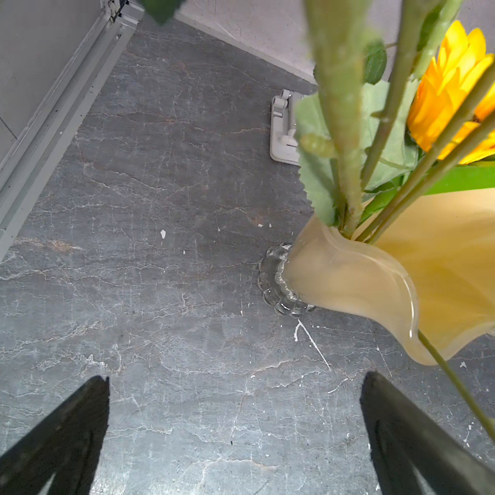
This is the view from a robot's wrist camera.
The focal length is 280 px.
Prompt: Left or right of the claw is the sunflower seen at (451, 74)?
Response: That's right.

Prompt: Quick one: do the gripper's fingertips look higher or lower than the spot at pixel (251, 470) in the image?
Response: In the image, the gripper's fingertips appear higher than the spot at pixel (251, 470).

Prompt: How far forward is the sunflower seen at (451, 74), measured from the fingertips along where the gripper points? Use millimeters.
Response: Approx. 75 millimeters.

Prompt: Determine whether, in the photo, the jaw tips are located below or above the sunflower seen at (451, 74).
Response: The jaw tips appear below the sunflower seen at (451, 74) in the photo.

